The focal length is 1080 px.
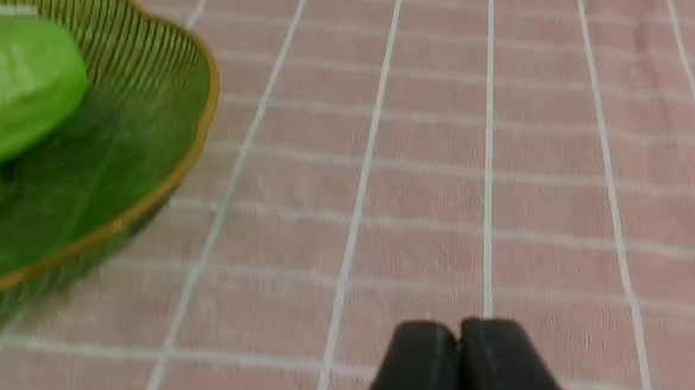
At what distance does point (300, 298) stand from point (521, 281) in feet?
0.24

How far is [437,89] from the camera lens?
0.45 meters

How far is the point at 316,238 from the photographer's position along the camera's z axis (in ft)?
1.23

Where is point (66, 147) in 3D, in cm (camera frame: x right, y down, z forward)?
(-10.3, -1.8, 40.7)

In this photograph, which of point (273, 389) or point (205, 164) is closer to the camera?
point (273, 389)

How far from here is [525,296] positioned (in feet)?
1.17

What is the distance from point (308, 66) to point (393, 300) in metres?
0.15

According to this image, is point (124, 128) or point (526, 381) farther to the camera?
point (124, 128)

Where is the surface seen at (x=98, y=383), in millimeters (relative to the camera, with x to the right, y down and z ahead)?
(-70, 53, 321)

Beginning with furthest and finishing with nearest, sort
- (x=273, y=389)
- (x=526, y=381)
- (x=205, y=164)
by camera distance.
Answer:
(x=205, y=164) → (x=273, y=389) → (x=526, y=381)

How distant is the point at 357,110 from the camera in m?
0.44

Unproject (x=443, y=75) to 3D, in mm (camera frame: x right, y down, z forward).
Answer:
(41, -51, 462)

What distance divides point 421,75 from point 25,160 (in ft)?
0.54

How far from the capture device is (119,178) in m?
0.38

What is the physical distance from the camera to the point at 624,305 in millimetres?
354

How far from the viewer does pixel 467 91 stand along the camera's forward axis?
17.86 inches

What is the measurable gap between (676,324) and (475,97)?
142 millimetres

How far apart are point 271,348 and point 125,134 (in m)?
0.11

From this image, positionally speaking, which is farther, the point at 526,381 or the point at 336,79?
the point at 336,79

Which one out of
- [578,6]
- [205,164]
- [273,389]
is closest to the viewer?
[273,389]

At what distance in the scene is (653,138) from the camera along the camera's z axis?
17.01 inches

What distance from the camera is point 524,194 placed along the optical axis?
399mm

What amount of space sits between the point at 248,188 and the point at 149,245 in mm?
44
